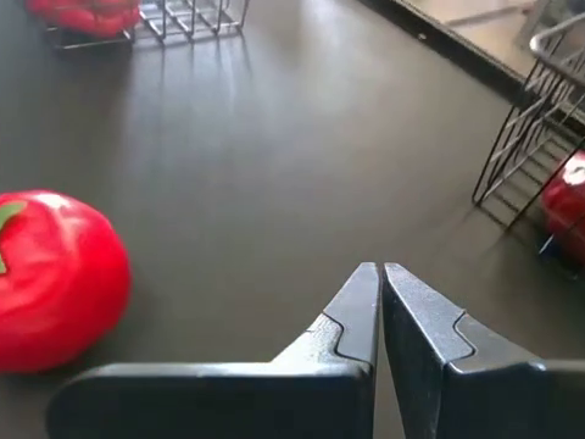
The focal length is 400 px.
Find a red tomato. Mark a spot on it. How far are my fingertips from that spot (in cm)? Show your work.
Where the fingertips would meet: at (389, 283), depth ≈ 10.9 cm
Red tomato: at (42, 309), depth ≈ 13.3 cm
Ahead = object depth − fingertip depth = 13.3 − 10.9 = 2.4 cm
Right of the fingertips ≈ -11.6 cm
Down from the fingertips ≈ 1.3 cm
Distance = √(ahead² + right² + down²) = √(2.4² + (-11.6)² + 1.3²) = 11.9 cm
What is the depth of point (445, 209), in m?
0.295
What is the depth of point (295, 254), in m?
0.237
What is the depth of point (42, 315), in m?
0.134
